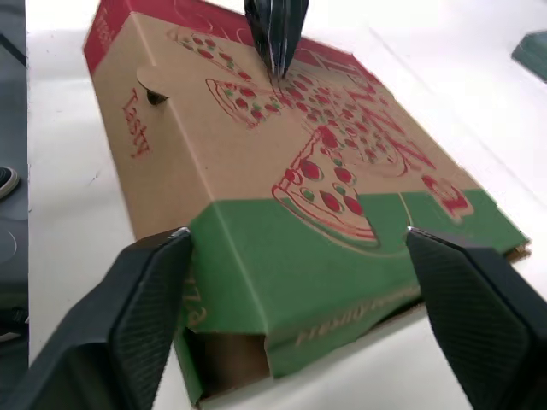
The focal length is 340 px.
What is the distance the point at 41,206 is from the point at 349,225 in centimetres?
19.2

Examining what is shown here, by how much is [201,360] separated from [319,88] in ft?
0.557

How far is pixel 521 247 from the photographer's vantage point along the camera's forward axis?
22.7 centimetres

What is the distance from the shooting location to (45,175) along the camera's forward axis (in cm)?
22.1

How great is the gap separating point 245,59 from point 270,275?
137 millimetres

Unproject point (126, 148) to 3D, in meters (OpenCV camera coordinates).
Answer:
(-0.066, -0.026, 0.149)

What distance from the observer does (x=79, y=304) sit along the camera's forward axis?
2.44 inches

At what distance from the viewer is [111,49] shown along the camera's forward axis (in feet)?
0.557

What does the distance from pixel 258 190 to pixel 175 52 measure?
0.085 meters

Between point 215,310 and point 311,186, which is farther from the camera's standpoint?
point 311,186

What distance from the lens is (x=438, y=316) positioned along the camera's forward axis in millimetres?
87

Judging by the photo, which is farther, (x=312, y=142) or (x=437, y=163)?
(x=437, y=163)

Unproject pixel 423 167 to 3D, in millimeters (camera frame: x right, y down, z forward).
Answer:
(93, -24, 208)

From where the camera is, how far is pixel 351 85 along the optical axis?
24.8 cm

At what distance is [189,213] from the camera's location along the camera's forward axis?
10.9cm

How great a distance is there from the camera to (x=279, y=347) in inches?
3.82

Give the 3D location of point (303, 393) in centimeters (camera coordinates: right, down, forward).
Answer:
(1.5, 9.5, 16.8)

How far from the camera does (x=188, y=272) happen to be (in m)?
0.102

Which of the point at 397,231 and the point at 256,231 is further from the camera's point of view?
the point at 397,231

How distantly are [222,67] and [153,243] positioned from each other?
11.5 cm

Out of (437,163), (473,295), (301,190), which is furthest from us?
(437,163)

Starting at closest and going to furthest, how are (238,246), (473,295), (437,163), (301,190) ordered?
(473,295)
(238,246)
(301,190)
(437,163)

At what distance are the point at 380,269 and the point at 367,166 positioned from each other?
0.067m
